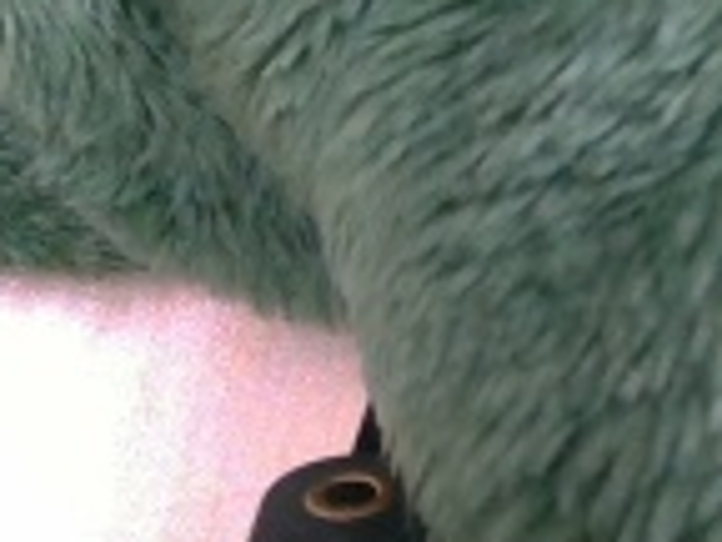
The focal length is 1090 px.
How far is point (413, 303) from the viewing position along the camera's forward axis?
7.2 cm

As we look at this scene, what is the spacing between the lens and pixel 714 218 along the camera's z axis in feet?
0.202

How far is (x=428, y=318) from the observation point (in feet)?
0.234

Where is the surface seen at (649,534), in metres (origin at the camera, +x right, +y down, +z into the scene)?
(0.017, 0.016, 0.062)

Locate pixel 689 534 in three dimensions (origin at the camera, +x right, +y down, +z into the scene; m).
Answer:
(0.019, 0.015, 0.061)

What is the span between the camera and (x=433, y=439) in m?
0.072

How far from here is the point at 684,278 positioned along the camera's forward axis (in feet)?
0.203

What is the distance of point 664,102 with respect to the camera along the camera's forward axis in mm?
63

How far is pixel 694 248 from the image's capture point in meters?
0.062

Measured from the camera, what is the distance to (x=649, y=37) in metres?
0.063

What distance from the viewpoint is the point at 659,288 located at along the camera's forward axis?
6.3 cm
